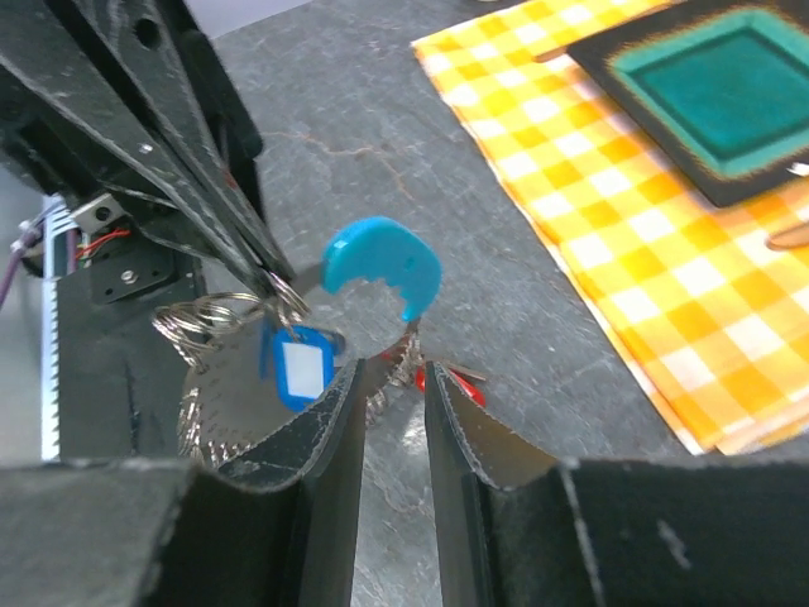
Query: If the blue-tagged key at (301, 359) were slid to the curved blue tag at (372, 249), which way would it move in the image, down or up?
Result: up
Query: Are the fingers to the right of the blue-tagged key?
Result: yes
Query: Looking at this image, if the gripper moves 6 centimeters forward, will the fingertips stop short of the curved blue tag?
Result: no
